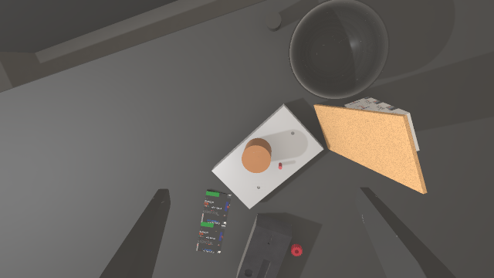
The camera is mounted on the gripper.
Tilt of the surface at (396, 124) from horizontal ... 75 degrees
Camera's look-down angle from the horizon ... 74 degrees
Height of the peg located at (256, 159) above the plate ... 48 mm
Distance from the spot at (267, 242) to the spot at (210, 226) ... 131 mm
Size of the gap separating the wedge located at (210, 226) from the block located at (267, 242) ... 48 mm
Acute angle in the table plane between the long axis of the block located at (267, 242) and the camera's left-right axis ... 73 degrees
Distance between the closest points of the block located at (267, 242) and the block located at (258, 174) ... 27 mm
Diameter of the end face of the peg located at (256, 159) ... 50 mm
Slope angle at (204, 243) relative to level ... 9 degrees
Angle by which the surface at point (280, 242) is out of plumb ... 90 degrees
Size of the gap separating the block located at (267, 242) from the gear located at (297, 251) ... 18 mm
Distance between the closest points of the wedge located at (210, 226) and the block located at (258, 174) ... 18 mm
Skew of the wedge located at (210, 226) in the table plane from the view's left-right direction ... 79 degrees
